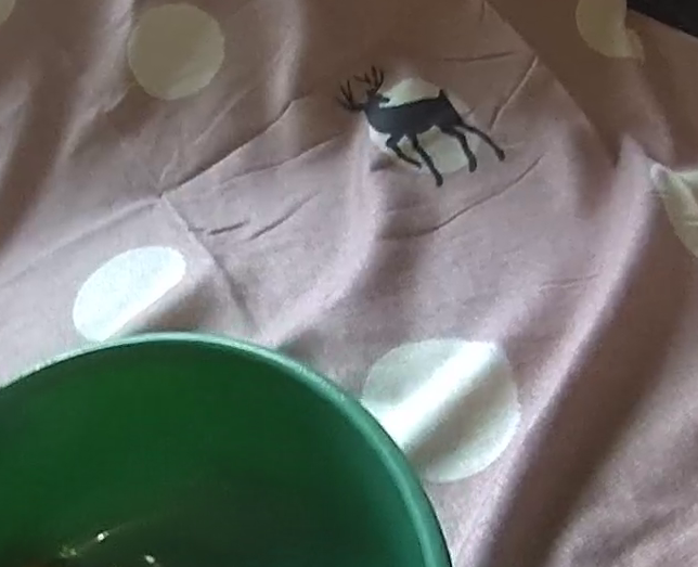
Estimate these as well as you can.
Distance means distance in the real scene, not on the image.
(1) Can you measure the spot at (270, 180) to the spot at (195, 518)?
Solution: My estimate is 229 millimetres.
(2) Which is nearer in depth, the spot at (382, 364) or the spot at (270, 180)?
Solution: The nearer one is the spot at (382, 364).
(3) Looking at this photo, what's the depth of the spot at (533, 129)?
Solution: 388 millimetres.
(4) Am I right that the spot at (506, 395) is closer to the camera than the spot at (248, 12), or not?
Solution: Yes
